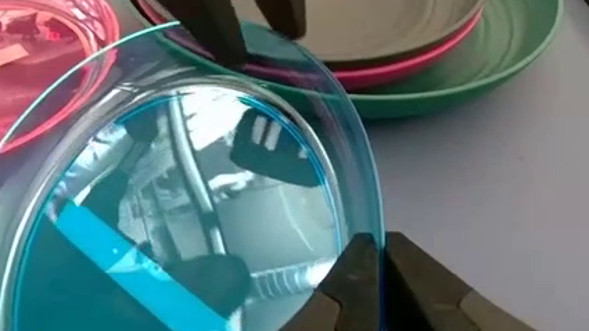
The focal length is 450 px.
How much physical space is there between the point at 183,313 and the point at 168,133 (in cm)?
6.5

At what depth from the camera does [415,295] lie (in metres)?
0.07

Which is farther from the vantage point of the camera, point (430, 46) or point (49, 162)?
point (430, 46)

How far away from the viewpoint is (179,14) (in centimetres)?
14.4

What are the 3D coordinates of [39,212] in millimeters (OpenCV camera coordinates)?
(-91, 17, 167)

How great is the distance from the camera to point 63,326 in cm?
15.3

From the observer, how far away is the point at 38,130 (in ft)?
0.59

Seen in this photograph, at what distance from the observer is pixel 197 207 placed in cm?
16.3

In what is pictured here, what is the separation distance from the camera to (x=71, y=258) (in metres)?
0.16

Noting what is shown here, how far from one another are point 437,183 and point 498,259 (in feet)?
0.15

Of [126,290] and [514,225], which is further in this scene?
[514,225]

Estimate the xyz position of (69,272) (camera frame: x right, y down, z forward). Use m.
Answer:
(-0.077, 0.037, 0.159)

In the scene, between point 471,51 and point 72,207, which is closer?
point 72,207

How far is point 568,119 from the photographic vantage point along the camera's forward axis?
0.25 meters

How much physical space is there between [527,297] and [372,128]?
0.11m

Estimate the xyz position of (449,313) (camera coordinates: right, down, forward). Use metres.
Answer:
(0.023, 0.022, 0.065)

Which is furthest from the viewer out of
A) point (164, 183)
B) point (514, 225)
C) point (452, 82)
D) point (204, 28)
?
point (452, 82)

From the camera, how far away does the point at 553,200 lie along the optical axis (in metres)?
0.21

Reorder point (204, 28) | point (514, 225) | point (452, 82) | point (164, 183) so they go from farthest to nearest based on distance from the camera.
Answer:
point (452, 82) → point (514, 225) → point (164, 183) → point (204, 28)

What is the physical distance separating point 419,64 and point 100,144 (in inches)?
5.59

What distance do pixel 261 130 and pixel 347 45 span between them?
103 millimetres

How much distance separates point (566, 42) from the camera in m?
0.29

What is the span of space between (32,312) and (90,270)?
0.073 ft
